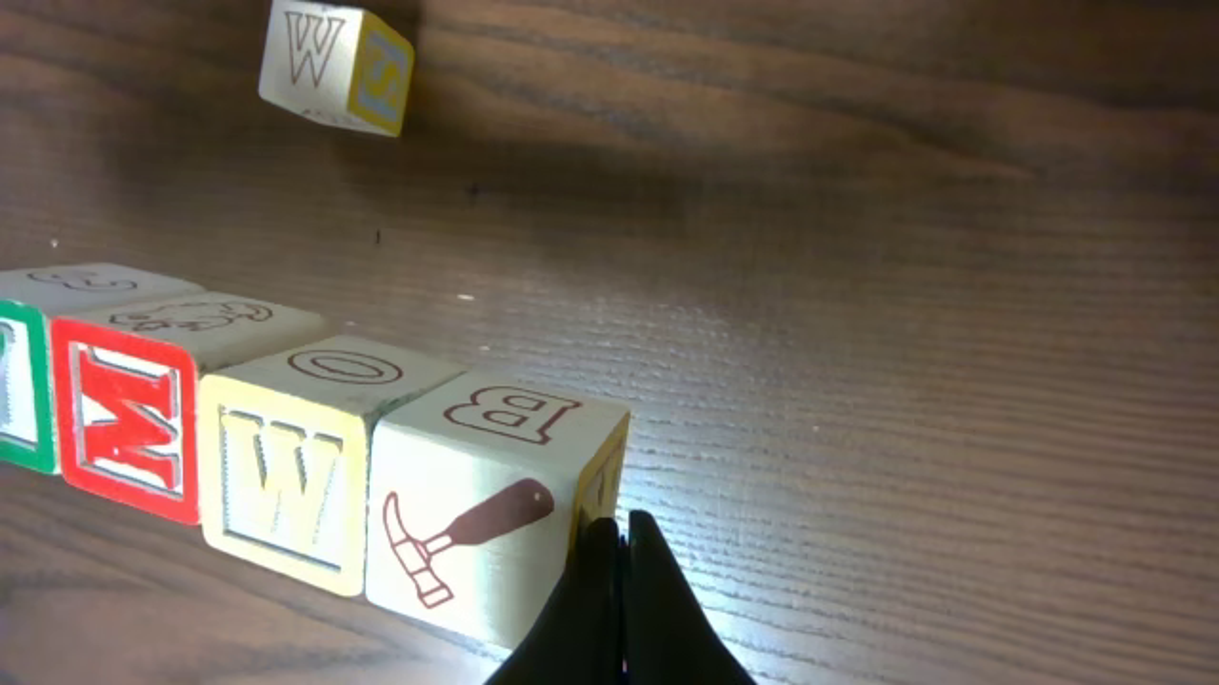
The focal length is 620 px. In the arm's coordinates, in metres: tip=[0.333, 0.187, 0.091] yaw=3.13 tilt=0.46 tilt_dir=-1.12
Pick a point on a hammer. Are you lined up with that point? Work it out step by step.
Hammer: pixel (519, 505)
Going straight down, the gripper lands at: (674, 446)
Error right in the image: about -0.007 m
Error up in the image: about 0.014 m, ignoring height (the point only appears below the landing spot because of the viewpoint)
Image right, in the arm's axes = (cos(yaw), sin(yaw)) = (cos(3.13), sin(3.13)) = (-1.000, 0.012)
Image up, in the arm's axes = (-sin(yaw), cos(yaw)) = (-0.012, -1.000)
Move = error right * image right + error up * image up = -0.007 * (-1.000, 0.012) + 0.014 * (-0.012, -1.000) = (0.007, -0.014) m
New position = tip + move = (0.333, 0.187) + (0.007, -0.014) = (0.340, 0.173) m
Length of the move = sqrt(0.007^2 + (-0.014)^2) = 0.016 m
Lined up (within 0.02 m)? 0.016 < 0.02, so yes
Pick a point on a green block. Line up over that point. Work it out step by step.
Green block: pixel (31, 392)
Going straight down, the gripper lands at: (674, 446)
Error right in the image: about -0.100 m
Error up in the image: about 0.025 m
Image right, in the arm's axes = (cos(yaw), sin(yaw)) = (cos(3.13), sin(3.13)) = (-1.000, 0.012)
Image up, in the arm's axes = (-sin(yaw), cos(yaw)) = (-0.012, -1.000)
Move = error right * image right + error up * image up = -0.100 * (-1.000, 0.012) + 0.025 * (-0.012, -1.000) = (0.100, -0.026) m
New position = tip + move = (0.333, 0.187) + (0.100, -0.026) = (0.433, 0.161) m
Length of the move = sqrt(0.100^2 + (-0.026)^2) = 0.103 m
Lined up to begin with (within 0.02 m)? 0.103 >= 0.02, so no
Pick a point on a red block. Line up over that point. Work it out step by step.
Red block: pixel (124, 373)
Going straight down, the gripper lands at: (674, 446)
Error right in the image: about -0.075 m
Error up in the image: about 0.029 m
Image right, in the arm's axes = (cos(yaw), sin(yaw)) = (cos(3.13), sin(3.13)) = (-1.000, 0.012)
Image up, in the arm's axes = (-sin(yaw), cos(yaw)) = (-0.012, -1.000)
Move = error right * image right + error up * image up = -0.075 * (-1.000, 0.012) + 0.029 * (-0.012, -1.000) = (0.075, -0.030) m
New position = tip + move = (0.333, 0.187) + (0.075, -0.030) = (0.408, 0.157) m
Length of the move = sqrt(0.075^2 + (-0.030)^2) = 0.081 m
Lined up to begin with (within 0.02 m)? 0.081 >= 0.02, so no
